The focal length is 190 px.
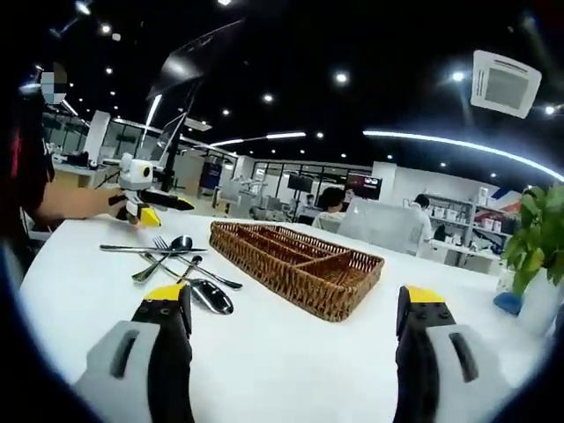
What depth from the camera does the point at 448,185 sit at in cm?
368.6

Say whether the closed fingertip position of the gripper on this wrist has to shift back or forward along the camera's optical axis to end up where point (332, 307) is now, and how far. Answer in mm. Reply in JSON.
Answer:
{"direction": "forward", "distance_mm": 80}

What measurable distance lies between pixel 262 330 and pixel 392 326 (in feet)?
0.643

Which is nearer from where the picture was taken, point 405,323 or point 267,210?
point 405,323

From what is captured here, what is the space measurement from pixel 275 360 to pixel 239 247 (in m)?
0.226

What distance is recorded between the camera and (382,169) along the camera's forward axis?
16.632 ft

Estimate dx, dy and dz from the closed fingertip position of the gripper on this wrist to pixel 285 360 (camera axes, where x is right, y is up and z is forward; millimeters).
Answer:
(-19, -98, 7)

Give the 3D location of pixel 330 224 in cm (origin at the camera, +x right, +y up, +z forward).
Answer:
(37.8, -19.5, 180.6)

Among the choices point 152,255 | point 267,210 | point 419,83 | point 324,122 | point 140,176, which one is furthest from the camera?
point 267,210

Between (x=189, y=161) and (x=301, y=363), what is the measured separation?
6.115 metres

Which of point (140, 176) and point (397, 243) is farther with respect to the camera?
point (397, 243)

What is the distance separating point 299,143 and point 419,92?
4100 mm

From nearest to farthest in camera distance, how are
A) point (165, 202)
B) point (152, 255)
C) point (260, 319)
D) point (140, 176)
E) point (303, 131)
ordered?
1. point (260, 319)
2. point (152, 255)
3. point (140, 176)
4. point (165, 202)
5. point (303, 131)

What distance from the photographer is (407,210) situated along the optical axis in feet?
3.076

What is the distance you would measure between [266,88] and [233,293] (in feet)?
12.582

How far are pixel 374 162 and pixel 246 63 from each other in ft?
14.707

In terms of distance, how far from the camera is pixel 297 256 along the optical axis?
0.348m

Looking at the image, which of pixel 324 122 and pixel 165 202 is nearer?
pixel 165 202

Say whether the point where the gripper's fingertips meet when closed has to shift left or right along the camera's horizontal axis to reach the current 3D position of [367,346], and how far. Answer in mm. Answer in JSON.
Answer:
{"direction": "right", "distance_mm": 80}

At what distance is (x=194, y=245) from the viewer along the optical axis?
0.367 m

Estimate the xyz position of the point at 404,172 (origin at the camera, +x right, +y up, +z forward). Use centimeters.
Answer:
(322.2, 93.6, 463.7)

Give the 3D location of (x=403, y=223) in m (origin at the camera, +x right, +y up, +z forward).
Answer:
(0.627, -0.107, 0.919)

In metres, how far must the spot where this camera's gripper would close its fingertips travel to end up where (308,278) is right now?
0.115

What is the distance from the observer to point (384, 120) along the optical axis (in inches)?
122.06

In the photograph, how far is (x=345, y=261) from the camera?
430 mm

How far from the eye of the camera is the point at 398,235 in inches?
35.57

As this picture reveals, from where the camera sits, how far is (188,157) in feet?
16.609
